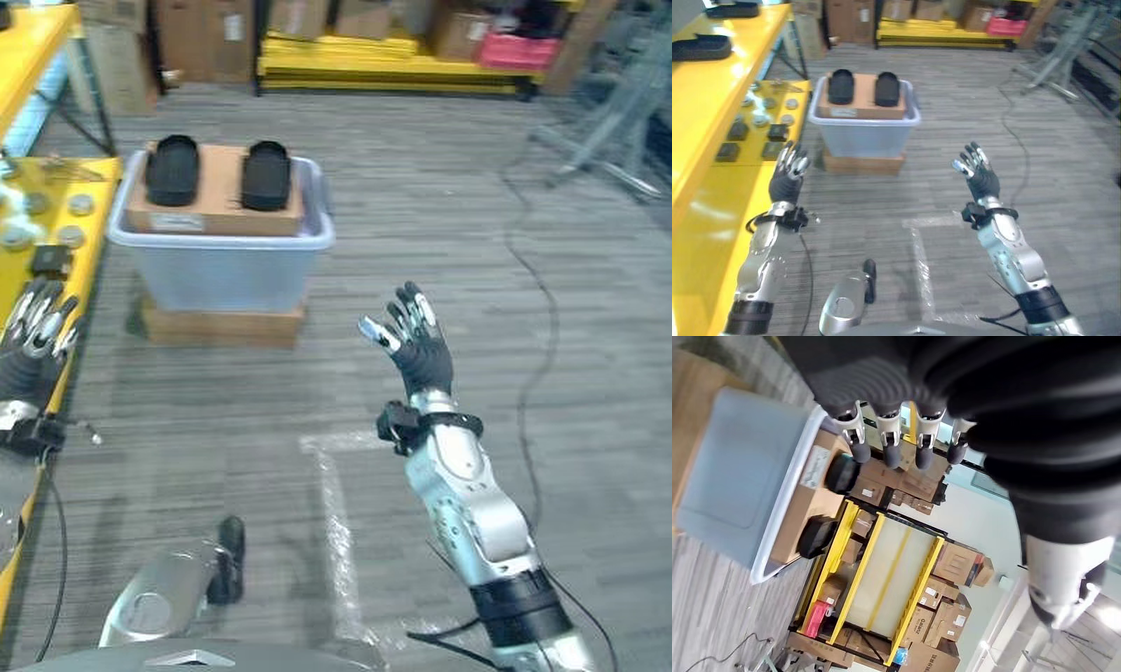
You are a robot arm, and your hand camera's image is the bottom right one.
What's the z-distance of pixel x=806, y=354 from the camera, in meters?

0.167 m

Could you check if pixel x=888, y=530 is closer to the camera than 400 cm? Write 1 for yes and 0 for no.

1

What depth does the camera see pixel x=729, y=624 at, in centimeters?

144.3 cm

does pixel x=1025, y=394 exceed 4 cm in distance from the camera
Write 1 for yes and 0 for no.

1

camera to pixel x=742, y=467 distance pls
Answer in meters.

0.681 m

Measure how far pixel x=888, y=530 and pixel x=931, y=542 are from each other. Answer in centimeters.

59.5 cm

